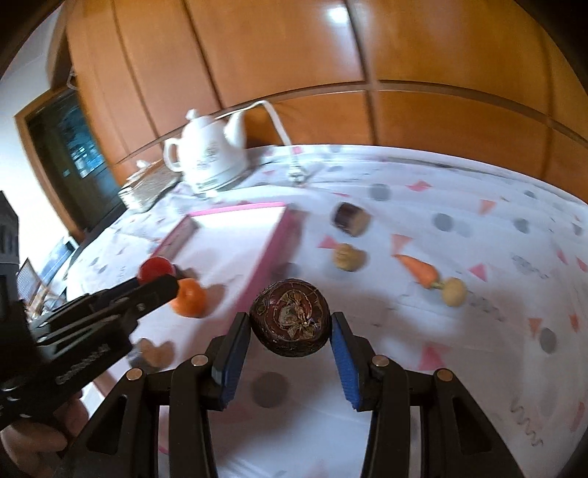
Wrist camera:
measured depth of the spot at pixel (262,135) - 49.9 centimetres
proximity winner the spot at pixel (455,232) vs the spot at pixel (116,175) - The spot at pixel (455,232)
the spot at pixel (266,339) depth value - 10.5 centimetres
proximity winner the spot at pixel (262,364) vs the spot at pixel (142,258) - The spot at pixel (262,364)
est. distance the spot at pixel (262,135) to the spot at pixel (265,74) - 16.2 centimetres
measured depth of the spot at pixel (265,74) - 37.1 centimetres
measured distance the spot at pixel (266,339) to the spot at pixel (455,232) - 25.9 centimetres
